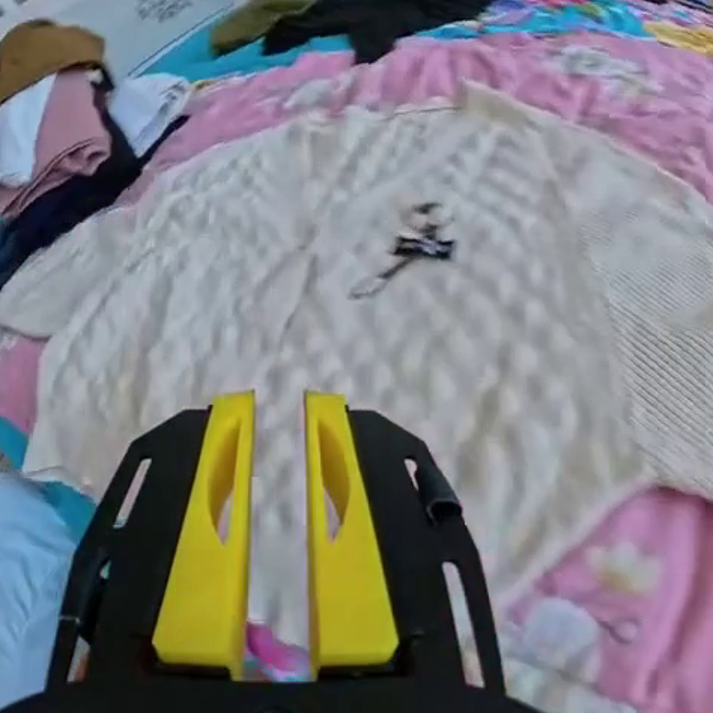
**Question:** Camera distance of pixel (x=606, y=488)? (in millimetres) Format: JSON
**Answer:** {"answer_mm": 259}

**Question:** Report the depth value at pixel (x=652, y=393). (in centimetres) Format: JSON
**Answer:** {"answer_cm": 28}

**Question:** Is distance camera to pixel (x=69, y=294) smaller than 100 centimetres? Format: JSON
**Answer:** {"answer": true}

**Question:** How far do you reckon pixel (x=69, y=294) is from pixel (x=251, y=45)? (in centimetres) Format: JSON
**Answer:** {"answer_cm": 116}

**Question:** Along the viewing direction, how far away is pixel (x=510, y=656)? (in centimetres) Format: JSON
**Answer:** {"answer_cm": 23}

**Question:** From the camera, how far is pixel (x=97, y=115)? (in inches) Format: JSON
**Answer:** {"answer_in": 27}

